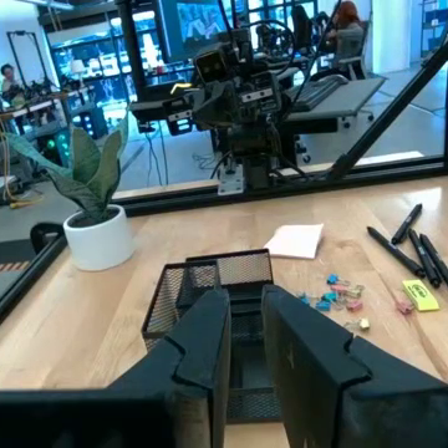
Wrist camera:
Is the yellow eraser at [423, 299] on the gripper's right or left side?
I'm going with right.

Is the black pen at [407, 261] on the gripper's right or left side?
I'm going with right.

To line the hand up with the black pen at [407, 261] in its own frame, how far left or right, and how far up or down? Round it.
Go 23 centimetres right and 15 centimetres down.

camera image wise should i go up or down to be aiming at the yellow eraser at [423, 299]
It's down.

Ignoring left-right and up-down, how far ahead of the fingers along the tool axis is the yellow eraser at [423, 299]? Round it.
Around 28 centimetres forward.

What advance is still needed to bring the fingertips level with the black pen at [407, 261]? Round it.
35 centimetres from the fingertips.

